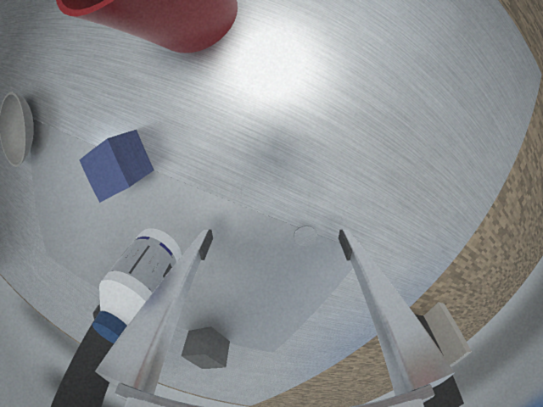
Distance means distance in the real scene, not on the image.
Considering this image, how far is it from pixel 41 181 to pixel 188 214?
241 mm

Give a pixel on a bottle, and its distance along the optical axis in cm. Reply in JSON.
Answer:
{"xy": [134, 281], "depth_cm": 14.5}

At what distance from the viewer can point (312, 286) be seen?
0.782 ft

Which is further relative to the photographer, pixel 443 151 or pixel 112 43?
pixel 443 151

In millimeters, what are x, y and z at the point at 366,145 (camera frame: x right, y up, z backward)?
(80, 49, -169)

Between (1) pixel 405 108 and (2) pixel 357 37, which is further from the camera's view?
(1) pixel 405 108

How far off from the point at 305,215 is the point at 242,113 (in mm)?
105

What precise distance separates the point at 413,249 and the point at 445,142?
0.414 ft

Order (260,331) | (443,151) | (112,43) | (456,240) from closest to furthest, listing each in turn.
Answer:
(112,43) < (443,151) < (456,240) < (260,331)

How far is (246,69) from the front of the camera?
14.5 centimetres

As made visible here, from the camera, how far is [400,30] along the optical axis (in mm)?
122

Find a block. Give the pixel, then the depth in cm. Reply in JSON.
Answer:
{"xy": [116, 164], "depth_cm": 13.5}

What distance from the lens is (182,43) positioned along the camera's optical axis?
0.111 meters

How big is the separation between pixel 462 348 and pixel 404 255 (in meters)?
1.974

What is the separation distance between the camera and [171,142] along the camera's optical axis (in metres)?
0.170

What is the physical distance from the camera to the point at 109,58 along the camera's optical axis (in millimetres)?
132

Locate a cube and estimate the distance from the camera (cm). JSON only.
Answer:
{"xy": [206, 348], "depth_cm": 24.6}

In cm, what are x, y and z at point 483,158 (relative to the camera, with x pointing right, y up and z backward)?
(24.2, 5.2, -16.6)

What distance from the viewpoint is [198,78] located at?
0.483 feet

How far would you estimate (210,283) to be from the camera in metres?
0.239
